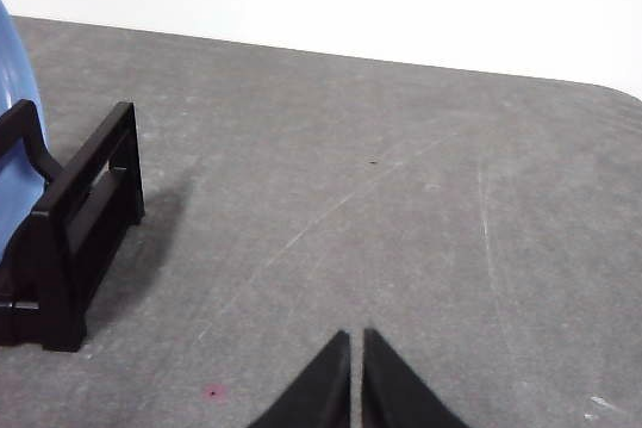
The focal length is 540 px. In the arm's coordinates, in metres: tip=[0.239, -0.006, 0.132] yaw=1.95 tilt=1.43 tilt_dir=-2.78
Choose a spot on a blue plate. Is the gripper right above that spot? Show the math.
Blue plate: at (0, 78)
Spot straight below the gripper: below the image
Offset right in the image ~ -0.208 m
Offset up in the image ~ 0.224 m
Image right, in the arm's axes = (cos(yaw), sin(yaw)) = (cos(1.95), sin(1.95)) = (-0.370, 0.929)
Image up, in the arm's axes = (-sin(yaw), cos(yaw)) = (-0.929, -0.370)
Move = offset right * image right + offset up * image up = -0.208 * (-0.370, 0.929) + 0.224 * (-0.929, -0.370) = (-0.131, -0.276) m
New position = tip + move = (0.239, -0.006) + (-0.131, -0.276) = (0.108, -0.282) m
Length of the move = sqrt((-0.131)**2 + (-0.276)**2) = 0.306 m
Lined up (within 0.02 m)? 0.306 >= 0.02, so no
